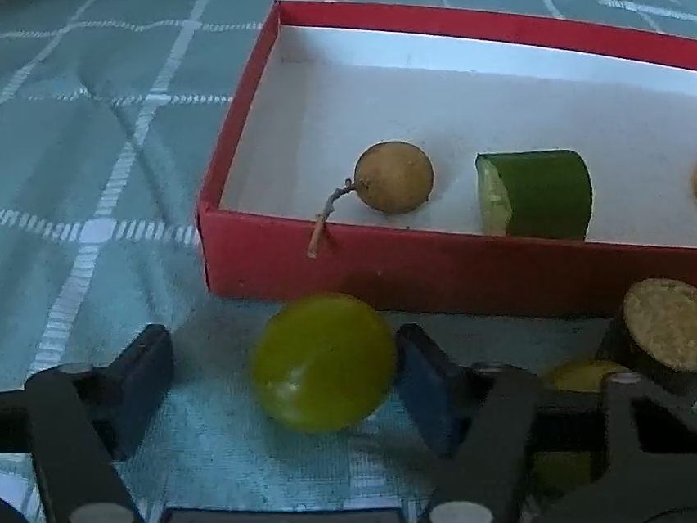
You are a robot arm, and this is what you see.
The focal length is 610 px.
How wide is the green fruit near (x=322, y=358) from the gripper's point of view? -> Approximately 3.4 centimetres.
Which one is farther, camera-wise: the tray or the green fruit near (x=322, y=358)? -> The tray.
